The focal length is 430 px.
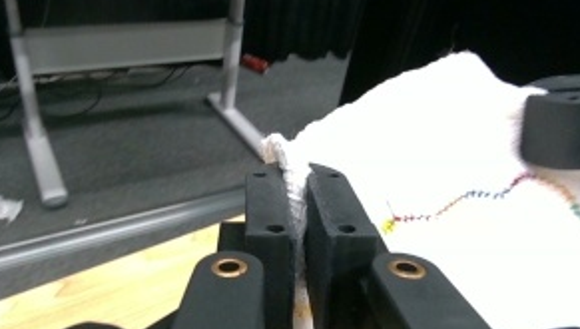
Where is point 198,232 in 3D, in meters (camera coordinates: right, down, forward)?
(-0.086, 0.064, 0.398)

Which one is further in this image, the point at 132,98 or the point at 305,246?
the point at 132,98

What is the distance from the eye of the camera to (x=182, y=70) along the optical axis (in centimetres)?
208.9

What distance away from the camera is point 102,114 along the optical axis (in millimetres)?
1657

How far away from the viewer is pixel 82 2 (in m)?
1.575

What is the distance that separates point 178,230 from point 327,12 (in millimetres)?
1637

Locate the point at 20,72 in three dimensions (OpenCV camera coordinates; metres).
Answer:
(-0.843, -0.288, 1.284)

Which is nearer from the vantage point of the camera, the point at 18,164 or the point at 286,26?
the point at 18,164

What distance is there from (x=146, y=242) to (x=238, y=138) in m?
0.642

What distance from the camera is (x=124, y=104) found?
1748 millimetres

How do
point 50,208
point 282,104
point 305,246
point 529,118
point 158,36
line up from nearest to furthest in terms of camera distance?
point 305,246
point 529,118
point 50,208
point 158,36
point 282,104

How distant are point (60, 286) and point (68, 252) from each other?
2.858 feet

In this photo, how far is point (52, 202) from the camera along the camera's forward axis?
47.07 inches

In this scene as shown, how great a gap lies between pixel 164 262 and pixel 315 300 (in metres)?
0.306

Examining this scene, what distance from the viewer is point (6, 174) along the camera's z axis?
1290 millimetres

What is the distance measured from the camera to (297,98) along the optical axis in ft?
6.835

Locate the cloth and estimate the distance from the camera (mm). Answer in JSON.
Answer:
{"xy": [447, 184], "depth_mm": 137}

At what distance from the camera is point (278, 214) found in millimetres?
85
